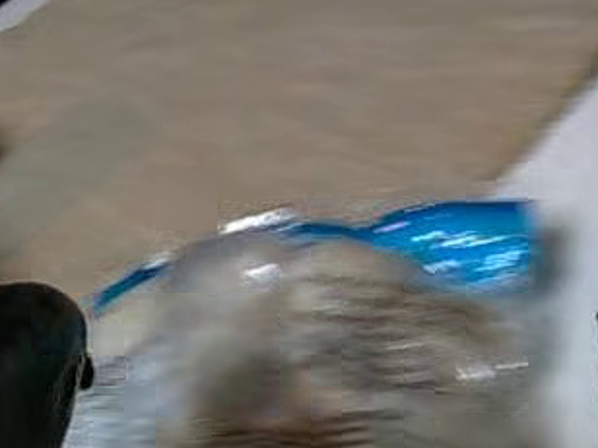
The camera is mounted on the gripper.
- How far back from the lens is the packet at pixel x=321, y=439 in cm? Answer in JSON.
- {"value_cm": 11.3}
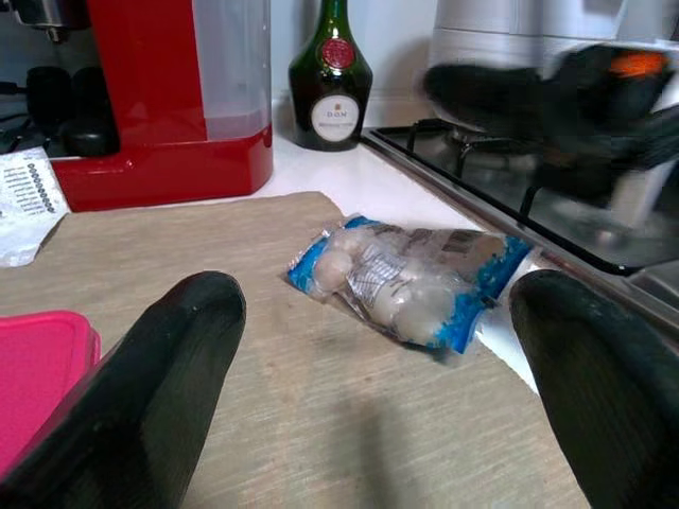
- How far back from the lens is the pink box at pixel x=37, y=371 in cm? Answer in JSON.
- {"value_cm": 17.7}
